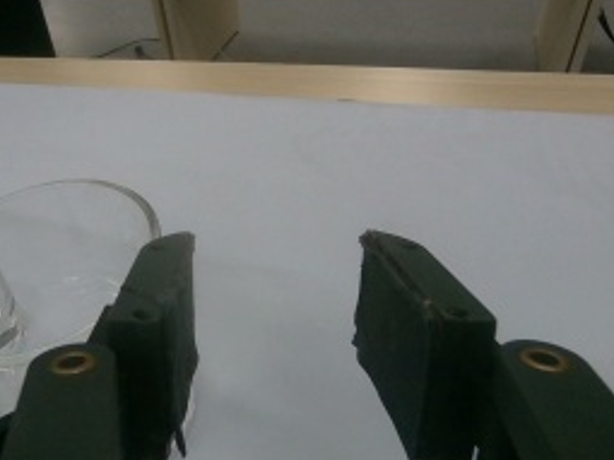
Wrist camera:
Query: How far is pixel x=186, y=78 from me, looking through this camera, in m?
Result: 0.458 m
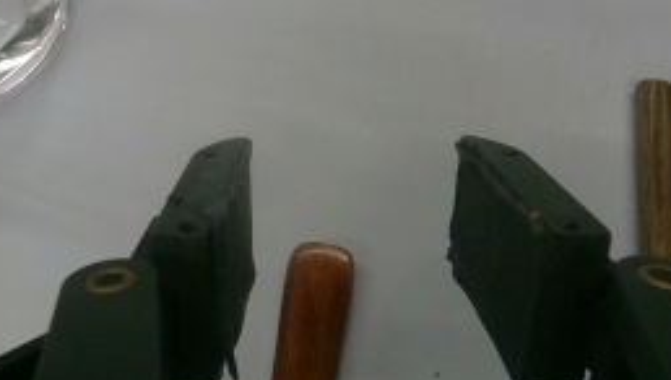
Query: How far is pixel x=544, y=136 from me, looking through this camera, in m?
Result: 0.151 m
